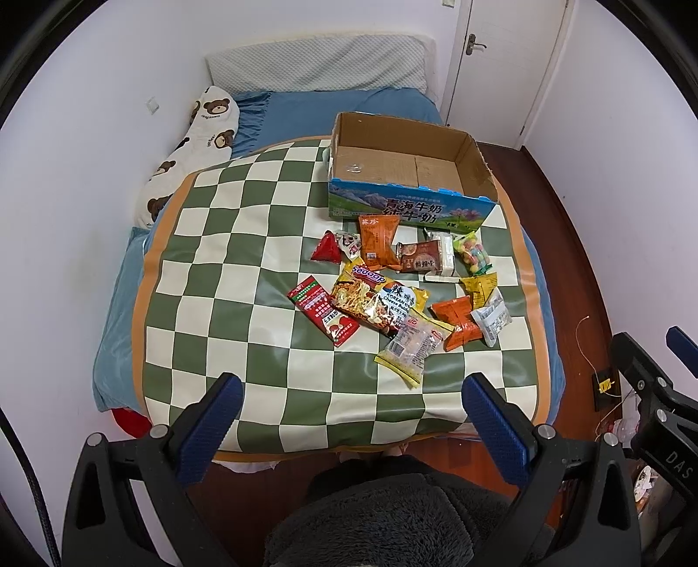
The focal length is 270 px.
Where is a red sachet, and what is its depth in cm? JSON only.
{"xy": [323, 316], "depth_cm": 46.2}
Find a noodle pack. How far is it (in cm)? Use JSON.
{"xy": [375, 300], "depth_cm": 45.8}
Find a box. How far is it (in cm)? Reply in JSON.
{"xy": [410, 174], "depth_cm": 57.6}
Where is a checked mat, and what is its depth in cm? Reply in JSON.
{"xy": [244, 278], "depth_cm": 46.9}
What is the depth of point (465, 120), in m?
1.671
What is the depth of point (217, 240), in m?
0.485
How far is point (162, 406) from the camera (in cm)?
38.7
